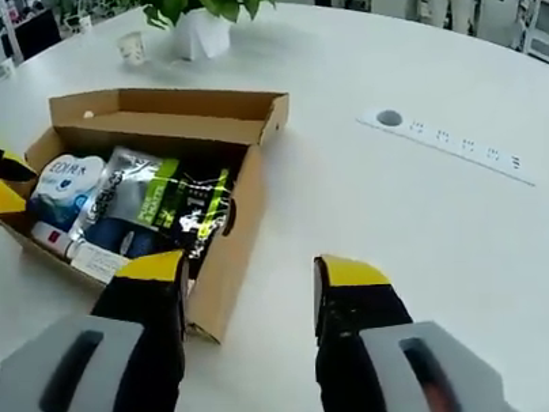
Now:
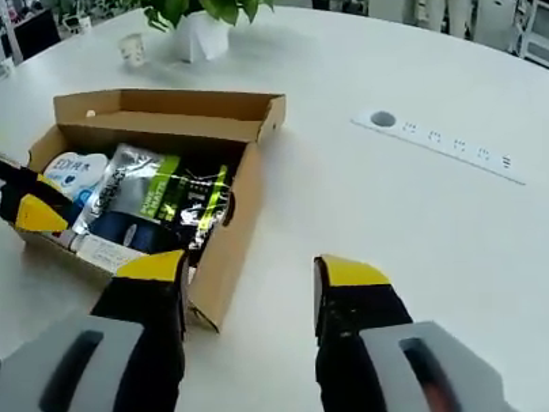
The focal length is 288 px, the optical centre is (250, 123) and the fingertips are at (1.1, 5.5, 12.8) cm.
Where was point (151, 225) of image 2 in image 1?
[149, 232]
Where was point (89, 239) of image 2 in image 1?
[84, 248]
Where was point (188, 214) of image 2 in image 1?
[187, 221]
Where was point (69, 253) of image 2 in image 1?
[64, 263]
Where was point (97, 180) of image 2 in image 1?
[93, 184]
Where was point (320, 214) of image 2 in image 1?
[324, 217]
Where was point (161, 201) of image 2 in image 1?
[158, 207]
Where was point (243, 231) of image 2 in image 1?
[245, 237]
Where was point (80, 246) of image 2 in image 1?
[76, 254]
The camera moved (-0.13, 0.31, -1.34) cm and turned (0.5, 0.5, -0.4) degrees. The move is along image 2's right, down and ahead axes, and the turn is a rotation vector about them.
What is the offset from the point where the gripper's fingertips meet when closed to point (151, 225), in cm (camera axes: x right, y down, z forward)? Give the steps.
Same point in image 1: (149, 232)
Lens distortion: significant, but it mostly cancels in the depth
Without the rotation = (149, 232) rotated by (-0.5, -0.5, 0.4) degrees = (145, 235)
Parallax in y = 235 − 225 = 10 px
Pixels from centre = 235 − 123 = 112 px
Depth = (focal length × move down − pixels from centre × move ahead) ÷ parallax = (288 × 0.31 − 112 × (-1.34)) ÷ 10 = (89.28 − (-150.08)) ÷ 10 = 239.36 ÷ 10 = 23.9 cm
Right of the camera ≈ -9.0 cm
Down from the camera ≈ 9.2 cm
Offset = (right, down, depth) − fingertips = (-9.0, 9.2, 23.9) − (1.1, 5.5, 12.8) = (-10.1, 3.7, 11.1) cm
If I closed now, would that point be between the fingertips? no
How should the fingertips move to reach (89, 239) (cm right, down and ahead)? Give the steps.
Same point in image 1: (84, 248)
Lens distortion: too large to triangulate
Estimated depth ≈ 20.8 cm
Right of the camera ≈ -14.2 cm
Down from the camera ≈ 10.2 cm
Offset = (right, down, depth) − fingertips = (-14.2, 10.2, 20.8) − (1.1, 5.5, 12.8) = (-15.3, 4.7, 8.0) cm
If I closed now, would that point be between the fingertips? no
